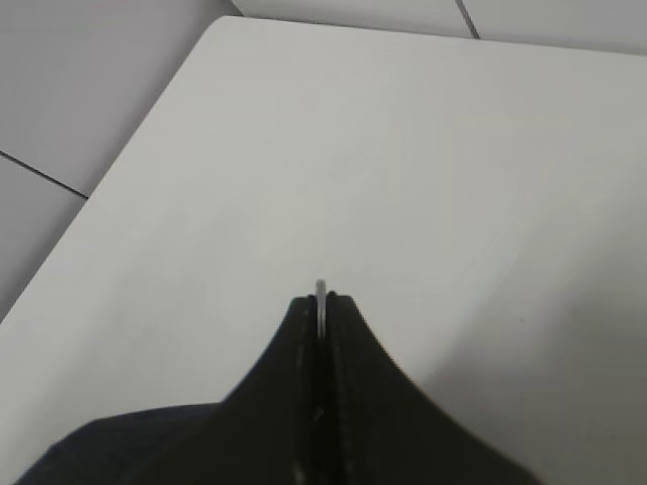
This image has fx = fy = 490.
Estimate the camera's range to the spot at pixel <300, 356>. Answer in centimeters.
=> approximately 8.8 cm
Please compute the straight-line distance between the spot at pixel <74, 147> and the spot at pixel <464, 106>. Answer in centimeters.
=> approximately 46.8 cm
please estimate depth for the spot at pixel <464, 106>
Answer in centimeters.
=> approximately 36.8 cm
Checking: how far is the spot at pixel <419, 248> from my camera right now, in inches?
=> approximately 13.0 in
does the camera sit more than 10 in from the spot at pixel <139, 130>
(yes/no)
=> yes
